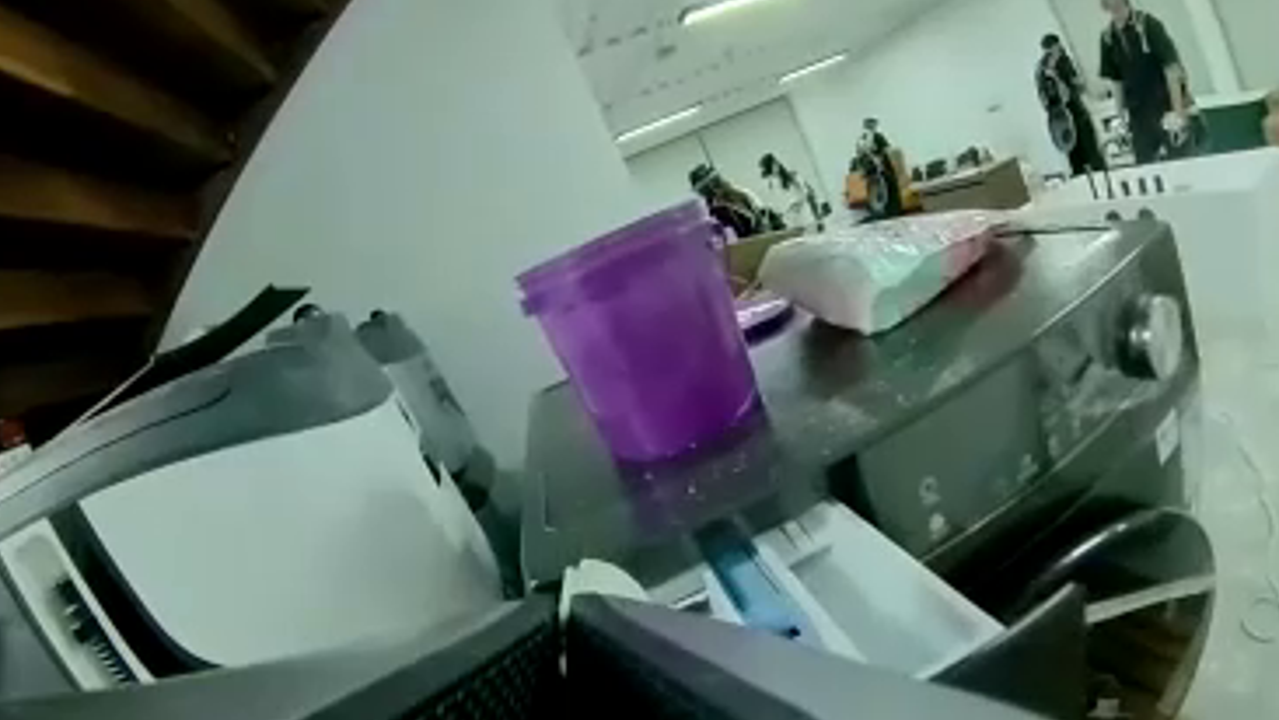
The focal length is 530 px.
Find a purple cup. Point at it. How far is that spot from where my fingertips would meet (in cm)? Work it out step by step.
Where the fingertips would meet: pixel (544, 590), depth ≈ 10.7 cm
Purple cup: pixel (634, 309), depth ≈ 36.0 cm
Forward = object depth - fingertip depth = 36.0 - 10.7 = 25.3 cm
Right of the fingertips ≈ 4.6 cm
Down from the fingertips ≈ -7.6 cm
Total distance = √(forward² + right² + down²) = √(25.3² + 4.6² + (-7.6)²) = 26.8 cm
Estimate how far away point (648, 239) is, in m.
0.347
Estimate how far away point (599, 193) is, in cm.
176.0
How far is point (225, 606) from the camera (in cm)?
38.1
